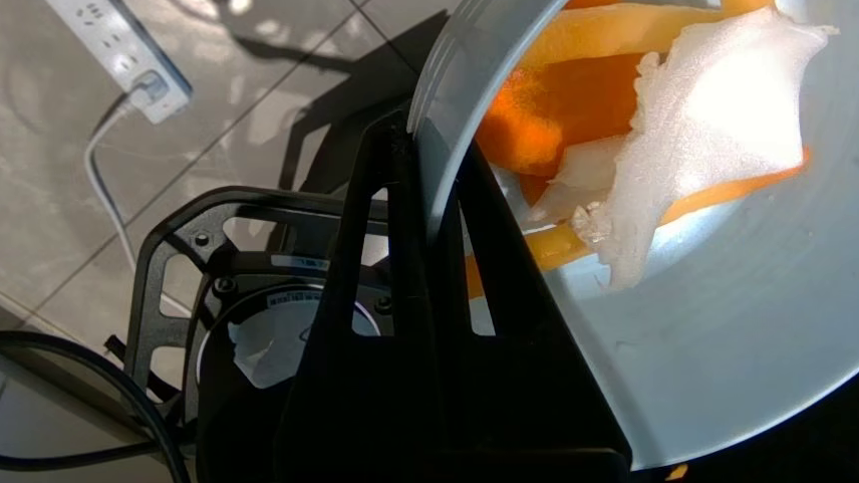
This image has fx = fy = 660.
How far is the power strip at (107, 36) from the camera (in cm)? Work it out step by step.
Physical span ~ 6.2 cm
Opposite edges: (90, 52), (132, 15)
Apparent span = sqrt((132 - 90)**2 + (52 - 15)**2) = 56 px
Distance from the camera = focal length * physical span / apparent span = 660 * 6.2 / 56 = 73.1 cm
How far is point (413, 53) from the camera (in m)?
0.817
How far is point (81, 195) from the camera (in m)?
0.831
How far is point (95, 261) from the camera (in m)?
0.875
